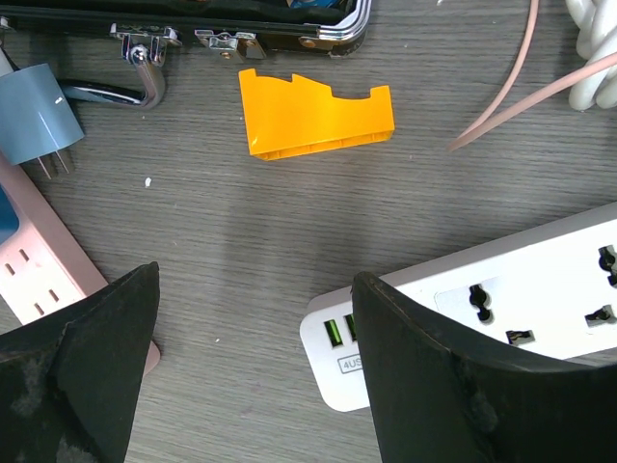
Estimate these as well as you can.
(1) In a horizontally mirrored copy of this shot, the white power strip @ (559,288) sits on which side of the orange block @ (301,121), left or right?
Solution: Left.
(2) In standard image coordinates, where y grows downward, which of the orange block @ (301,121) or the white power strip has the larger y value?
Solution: The white power strip.
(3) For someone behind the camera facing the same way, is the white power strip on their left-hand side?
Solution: No.
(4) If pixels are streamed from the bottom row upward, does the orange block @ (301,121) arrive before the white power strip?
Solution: No.
